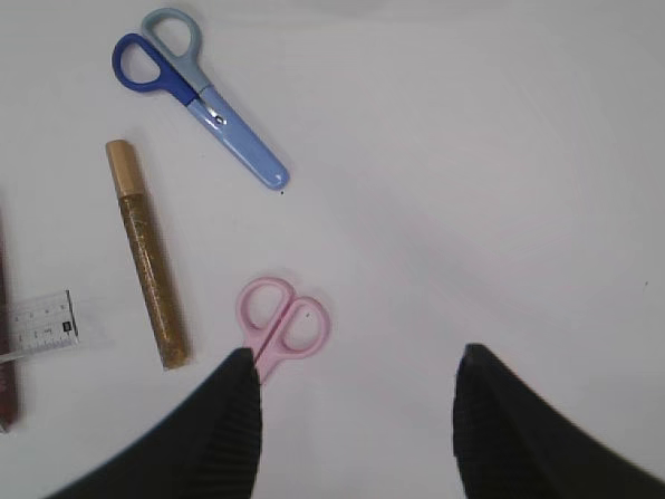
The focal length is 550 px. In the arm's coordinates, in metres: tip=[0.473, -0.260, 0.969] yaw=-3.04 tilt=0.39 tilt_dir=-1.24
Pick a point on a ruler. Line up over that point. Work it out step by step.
Ruler: pixel (38, 324)
Spot straight below the gripper: (378, 277)
Gap right in the picture ≈ -0.182 m
Gap up in the picture ≈ -0.024 m
Picture right, in the arm's axes = (cos(yaw), sin(yaw)) = (cos(-3.04), sin(-3.04)) = (-0.995, -0.101)
Picture up, in the arm's axes = (-sin(yaw), cos(yaw)) = (0.101, -0.995)
Move = gap right × picture right + gap up × picture up = -0.182 × (-0.995, -0.101) + (-0.024) × (0.101, -0.995) = (0.179, 0.042) m
Target = tip + move = (0.473, -0.260) + (0.179, 0.042) = (0.652, -0.218) m
Length of the move = √(0.179² + 0.042²) = 0.184 m
Lined up already (within 0.02 m)? 0.184 ≥ 0.02, so no
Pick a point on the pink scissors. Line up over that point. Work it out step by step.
Pink scissors: pixel (266, 341)
Spot straight below the gripper: (378, 277)
Gap right in the picture ≈ -0.063 m
Gap up in the picture ≈ -0.035 m
Picture right, in the arm's axes = (cos(yaw), sin(yaw)) = (cos(-3.04), sin(-3.04)) = (-0.995, -0.101)
Picture up, in the arm's axes = (-sin(yaw), cos(yaw)) = (0.101, -0.995)
Move = gap right × picture right + gap up × picture up = -0.063 × (-0.995, -0.101) + (-0.035) × (0.101, -0.995) = (0.059, 0.041) m
Target = tip + move = (0.473, -0.260) + (0.059, 0.041) = (0.532, -0.219) m
Length of the move = √(0.059² + 0.041²) = 0.072 m
Lined up already (within 0.02 m)? 0.072 ≥ 0.02, so no
